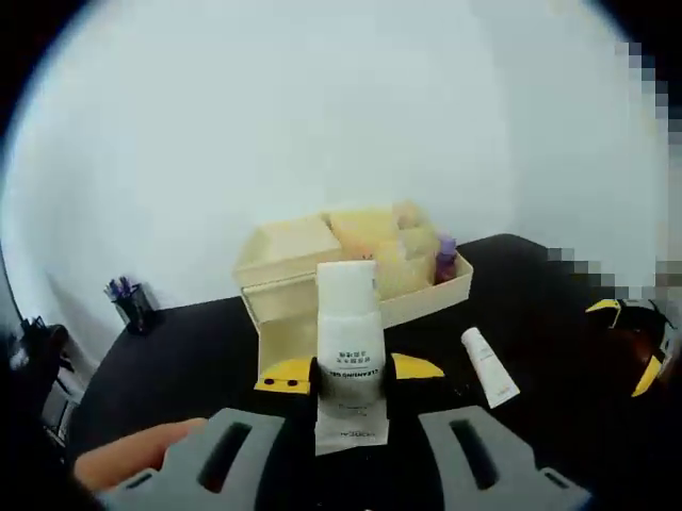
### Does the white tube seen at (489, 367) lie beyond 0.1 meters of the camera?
yes

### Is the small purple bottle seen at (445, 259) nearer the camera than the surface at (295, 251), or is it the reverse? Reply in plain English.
The surface at (295, 251), it seems.

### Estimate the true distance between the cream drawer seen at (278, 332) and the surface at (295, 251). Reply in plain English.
About 0.116 meters, straight-line.

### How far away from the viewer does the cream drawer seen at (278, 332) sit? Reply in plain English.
0.289 meters from the camera.

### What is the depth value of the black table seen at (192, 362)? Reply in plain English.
I'd say 0.281 meters.

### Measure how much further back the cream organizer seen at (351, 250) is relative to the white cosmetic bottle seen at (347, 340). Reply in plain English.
Estimated 0.309 meters.

